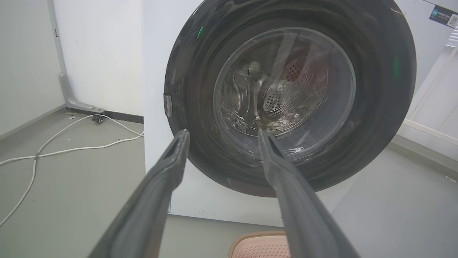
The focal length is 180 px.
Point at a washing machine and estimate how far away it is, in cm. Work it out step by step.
Pixel: (306, 69)
Opposite edges: (144, 113), (406, 113)
Size in the image = 406 - 144 = 262 px
Real size: about 57.3 cm
Depth = focal length * real size / size in the image = 180 * 57.3 / 262 = 39.4 cm
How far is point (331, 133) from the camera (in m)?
0.428
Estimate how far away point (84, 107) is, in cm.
112.9
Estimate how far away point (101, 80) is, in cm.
105.3
